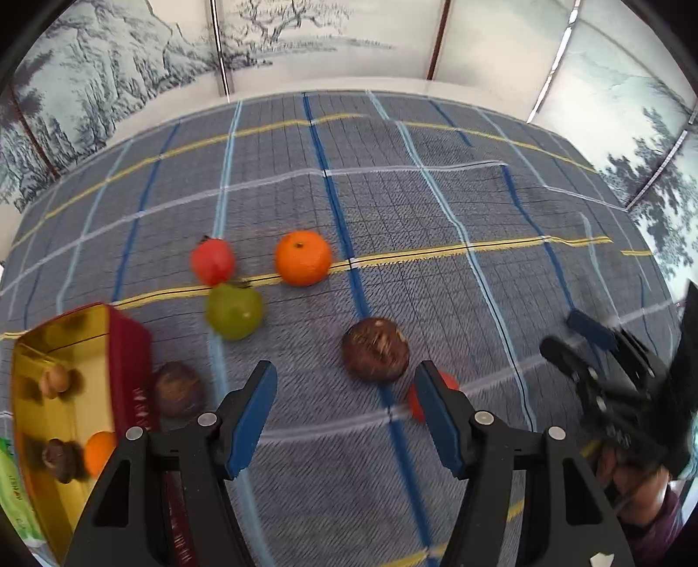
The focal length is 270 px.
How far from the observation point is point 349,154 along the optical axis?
0.26m

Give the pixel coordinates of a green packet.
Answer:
(13,493)

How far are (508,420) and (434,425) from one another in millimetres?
118

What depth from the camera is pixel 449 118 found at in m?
0.33

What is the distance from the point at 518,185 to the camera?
0.804 ft

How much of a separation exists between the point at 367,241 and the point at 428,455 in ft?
0.53

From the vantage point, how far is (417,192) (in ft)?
0.78

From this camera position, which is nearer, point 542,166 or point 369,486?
point 369,486

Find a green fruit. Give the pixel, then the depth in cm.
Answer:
(234, 310), 14.7 cm

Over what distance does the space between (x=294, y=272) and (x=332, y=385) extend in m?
0.07

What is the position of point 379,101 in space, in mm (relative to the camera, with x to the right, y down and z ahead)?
(49, -296, 329)

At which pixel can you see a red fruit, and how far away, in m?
(213,261), 0.165 m

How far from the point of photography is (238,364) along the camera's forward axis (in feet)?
0.53

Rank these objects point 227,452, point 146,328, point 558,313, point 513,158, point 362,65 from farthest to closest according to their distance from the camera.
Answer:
point 362,65, point 513,158, point 558,313, point 146,328, point 227,452

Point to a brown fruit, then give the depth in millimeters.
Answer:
(375,349), 150 millimeters

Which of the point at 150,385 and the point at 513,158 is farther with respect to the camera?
the point at 513,158

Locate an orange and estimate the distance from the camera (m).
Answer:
[302, 257], 0.168 m

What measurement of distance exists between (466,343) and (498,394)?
1.80 inches

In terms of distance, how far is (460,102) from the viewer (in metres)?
0.37

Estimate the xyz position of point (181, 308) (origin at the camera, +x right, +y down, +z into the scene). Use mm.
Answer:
(-124, 9, 173)

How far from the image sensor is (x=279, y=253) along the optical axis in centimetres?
16.9

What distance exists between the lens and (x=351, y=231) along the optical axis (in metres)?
0.21
